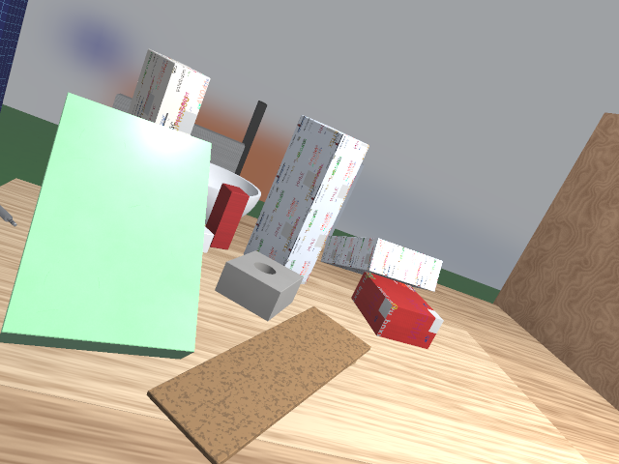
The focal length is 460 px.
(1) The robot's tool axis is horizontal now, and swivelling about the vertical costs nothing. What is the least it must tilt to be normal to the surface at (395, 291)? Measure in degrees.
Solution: around 90 degrees
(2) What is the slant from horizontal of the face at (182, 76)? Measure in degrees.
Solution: around 90 degrees
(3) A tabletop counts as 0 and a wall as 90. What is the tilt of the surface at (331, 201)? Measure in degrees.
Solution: around 90 degrees
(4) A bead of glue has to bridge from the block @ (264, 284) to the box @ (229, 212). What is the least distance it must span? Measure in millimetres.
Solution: around 70 mm
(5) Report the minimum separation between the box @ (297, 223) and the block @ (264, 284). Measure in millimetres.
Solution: around 26 mm
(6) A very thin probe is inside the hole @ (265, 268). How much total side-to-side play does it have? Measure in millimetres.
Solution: around 26 mm
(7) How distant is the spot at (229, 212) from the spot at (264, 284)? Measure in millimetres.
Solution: around 155 mm
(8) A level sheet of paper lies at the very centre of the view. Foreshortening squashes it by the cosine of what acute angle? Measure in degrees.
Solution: around 76 degrees
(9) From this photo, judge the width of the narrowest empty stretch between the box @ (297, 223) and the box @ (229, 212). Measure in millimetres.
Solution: around 22 mm
